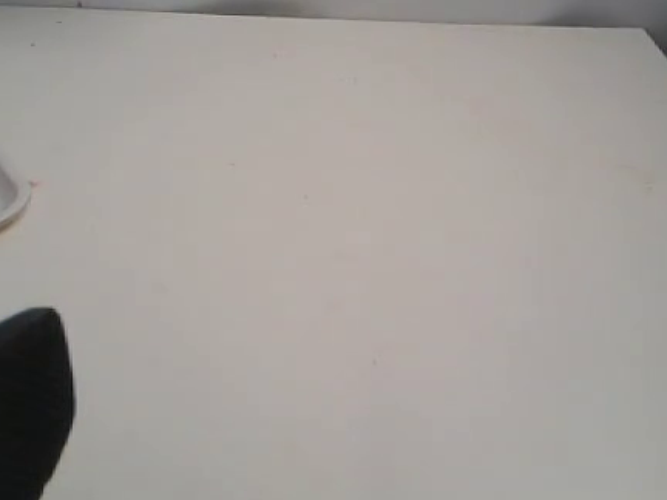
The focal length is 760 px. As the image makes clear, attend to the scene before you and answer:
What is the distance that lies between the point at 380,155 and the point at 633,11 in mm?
343

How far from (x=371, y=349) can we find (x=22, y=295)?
0.176 meters

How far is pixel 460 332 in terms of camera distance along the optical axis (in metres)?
0.376

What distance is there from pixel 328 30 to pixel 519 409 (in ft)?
1.454

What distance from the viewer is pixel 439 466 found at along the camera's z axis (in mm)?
316

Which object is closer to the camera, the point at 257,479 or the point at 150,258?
the point at 257,479

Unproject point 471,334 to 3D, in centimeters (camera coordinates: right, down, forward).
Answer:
(6.8, 4.1, 37.6)

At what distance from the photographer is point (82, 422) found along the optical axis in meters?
0.332

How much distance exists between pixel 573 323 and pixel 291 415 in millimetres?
150

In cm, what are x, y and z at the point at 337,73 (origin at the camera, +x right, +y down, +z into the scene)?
(0.3, -14.3, 60.7)

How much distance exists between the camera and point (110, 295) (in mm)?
393

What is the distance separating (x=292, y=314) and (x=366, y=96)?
0.247 metres

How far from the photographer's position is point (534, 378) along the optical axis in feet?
1.162

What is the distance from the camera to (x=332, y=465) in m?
0.316

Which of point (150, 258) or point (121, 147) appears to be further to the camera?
point (121, 147)

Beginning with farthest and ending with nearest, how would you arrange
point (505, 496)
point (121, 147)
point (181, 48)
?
point (181, 48) → point (121, 147) → point (505, 496)

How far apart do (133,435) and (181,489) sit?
0.114 ft

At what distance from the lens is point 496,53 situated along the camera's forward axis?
646mm

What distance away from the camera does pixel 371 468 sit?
31.5 cm

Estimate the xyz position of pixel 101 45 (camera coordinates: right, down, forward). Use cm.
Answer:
(-19.3, -17.1, 63.5)

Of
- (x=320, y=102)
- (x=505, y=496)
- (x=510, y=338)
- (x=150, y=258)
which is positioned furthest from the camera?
(x=320, y=102)

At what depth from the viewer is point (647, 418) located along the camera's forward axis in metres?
0.336
